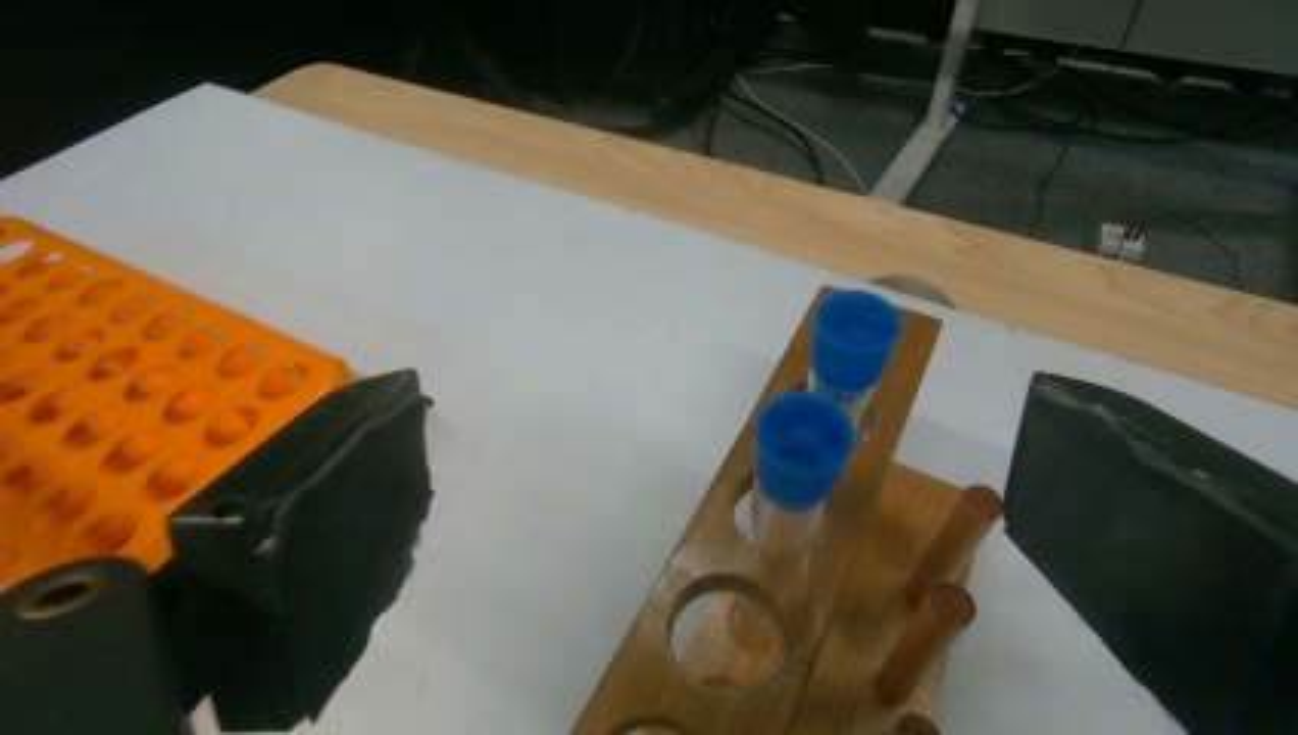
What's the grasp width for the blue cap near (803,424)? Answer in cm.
Roughly 1.5 centimeters.

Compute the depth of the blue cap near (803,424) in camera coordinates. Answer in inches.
Roughly 4.5 inches.

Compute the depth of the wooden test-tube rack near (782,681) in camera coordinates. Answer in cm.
Roughly 12.3 centimeters.

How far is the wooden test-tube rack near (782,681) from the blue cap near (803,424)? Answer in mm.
Roughly 49 millimeters.

